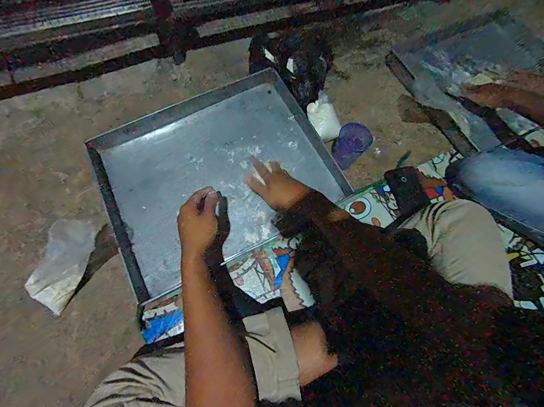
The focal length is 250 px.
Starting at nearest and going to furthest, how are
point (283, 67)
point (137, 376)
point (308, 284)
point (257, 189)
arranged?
1. point (137, 376)
2. point (308, 284)
3. point (257, 189)
4. point (283, 67)

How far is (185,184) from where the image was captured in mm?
621

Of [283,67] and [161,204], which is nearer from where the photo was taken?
[161,204]

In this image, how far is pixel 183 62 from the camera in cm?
72.5

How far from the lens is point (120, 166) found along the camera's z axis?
61.1cm

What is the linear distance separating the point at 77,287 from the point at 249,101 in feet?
1.958

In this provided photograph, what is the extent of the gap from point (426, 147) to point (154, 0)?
82.0cm

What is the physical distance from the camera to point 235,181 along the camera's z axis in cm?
62.3

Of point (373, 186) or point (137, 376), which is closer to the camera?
point (137, 376)

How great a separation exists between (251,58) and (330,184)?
426 mm

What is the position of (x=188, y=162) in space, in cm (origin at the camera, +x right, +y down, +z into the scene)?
(-21.1, -10.3, 63.6)

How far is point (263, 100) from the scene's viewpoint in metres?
0.692

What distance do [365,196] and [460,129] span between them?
311mm

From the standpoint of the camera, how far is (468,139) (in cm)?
64.6

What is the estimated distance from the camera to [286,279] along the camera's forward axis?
552mm

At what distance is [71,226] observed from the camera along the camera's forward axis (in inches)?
20.77

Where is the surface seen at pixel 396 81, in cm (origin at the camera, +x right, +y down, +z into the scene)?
(35.3, -34.7, 70.7)

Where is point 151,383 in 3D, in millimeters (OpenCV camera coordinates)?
(-174, 259, 359)

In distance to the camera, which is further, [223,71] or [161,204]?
[223,71]

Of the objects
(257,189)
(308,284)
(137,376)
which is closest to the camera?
(137,376)

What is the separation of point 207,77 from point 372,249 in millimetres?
659

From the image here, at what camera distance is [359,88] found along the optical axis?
756 millimetres

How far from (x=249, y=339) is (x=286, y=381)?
0.080 m
